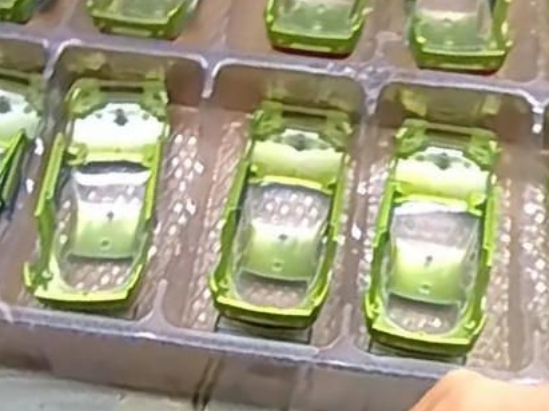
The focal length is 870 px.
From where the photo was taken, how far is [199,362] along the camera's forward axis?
410mm

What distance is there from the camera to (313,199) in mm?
450

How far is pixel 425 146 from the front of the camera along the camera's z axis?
1.488 ft

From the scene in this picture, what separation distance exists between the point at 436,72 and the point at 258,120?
0.309 feet

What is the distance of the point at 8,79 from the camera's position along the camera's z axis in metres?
0.47

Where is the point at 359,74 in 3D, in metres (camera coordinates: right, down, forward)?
(0.042, -0.065, 0.428)

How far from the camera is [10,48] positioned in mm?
468

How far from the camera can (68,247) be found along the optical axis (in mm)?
422

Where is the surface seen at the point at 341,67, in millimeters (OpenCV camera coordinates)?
(33, -68, 430)

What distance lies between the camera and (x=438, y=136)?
0.45m

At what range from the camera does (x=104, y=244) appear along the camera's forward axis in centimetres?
42.6

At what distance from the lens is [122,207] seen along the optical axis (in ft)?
1.46

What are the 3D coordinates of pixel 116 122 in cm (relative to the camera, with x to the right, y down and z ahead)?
(-8.3, -4.4, 46.1)
